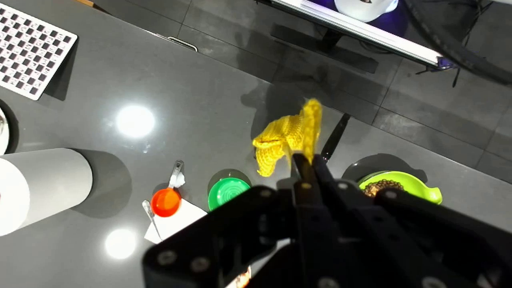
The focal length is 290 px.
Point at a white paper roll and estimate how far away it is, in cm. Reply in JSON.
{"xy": [52, 188], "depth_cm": 65.8}
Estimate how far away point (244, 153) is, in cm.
77.3
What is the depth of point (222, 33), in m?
1.700
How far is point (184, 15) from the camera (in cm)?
171.0
